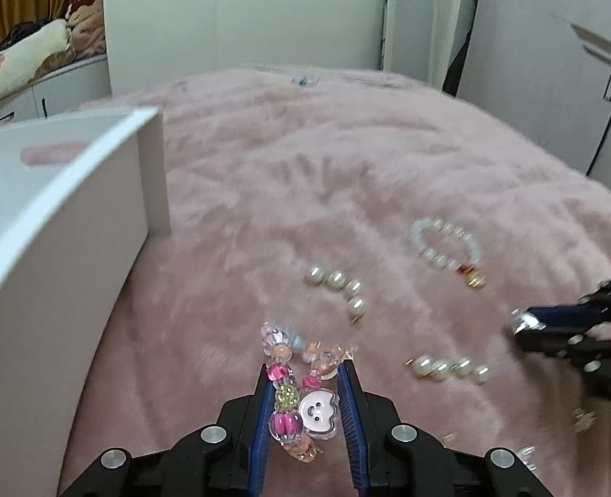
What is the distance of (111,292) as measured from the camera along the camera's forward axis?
0.171 meters

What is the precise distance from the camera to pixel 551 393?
0.541ft

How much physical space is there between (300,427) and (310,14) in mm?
1473

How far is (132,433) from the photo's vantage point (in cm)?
12.6

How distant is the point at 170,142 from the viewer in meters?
0.358

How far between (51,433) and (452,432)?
20.3 centimetres

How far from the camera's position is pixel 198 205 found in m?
0.268

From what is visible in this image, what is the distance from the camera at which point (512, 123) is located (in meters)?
1.401

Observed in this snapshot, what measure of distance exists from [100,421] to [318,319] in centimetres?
13.8

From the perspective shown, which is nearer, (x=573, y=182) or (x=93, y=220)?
(x=93, y=220)

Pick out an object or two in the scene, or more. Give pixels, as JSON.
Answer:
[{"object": "colourful bead bracelet", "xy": [299, 406]}]

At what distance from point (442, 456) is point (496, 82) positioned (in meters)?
1.938

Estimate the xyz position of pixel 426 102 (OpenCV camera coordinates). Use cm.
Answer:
(23.8, -29.6, 57.9)

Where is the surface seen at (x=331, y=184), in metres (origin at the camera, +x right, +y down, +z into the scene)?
(0.025, -0.062, 0.312)

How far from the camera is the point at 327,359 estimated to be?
0.167 m

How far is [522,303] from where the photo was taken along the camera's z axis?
218 mm

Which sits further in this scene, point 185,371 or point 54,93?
point 54,93

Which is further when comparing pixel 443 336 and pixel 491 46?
pixel 491 46
